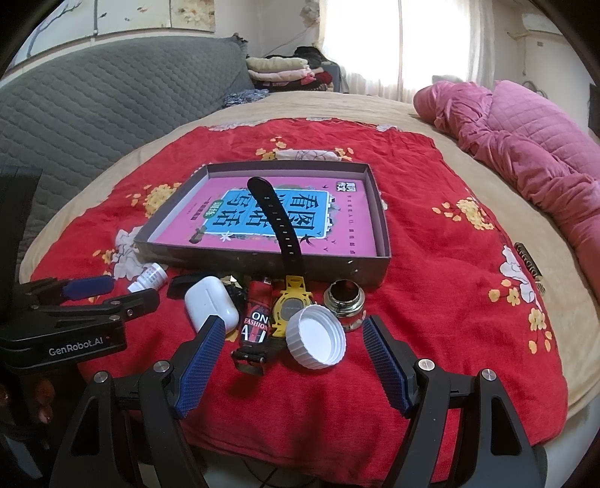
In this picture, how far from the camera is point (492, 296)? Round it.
19 cm
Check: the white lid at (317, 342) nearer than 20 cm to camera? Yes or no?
Yes
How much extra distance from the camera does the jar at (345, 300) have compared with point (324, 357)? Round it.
3 cm
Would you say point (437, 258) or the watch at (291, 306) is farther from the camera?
Point (437, 258)
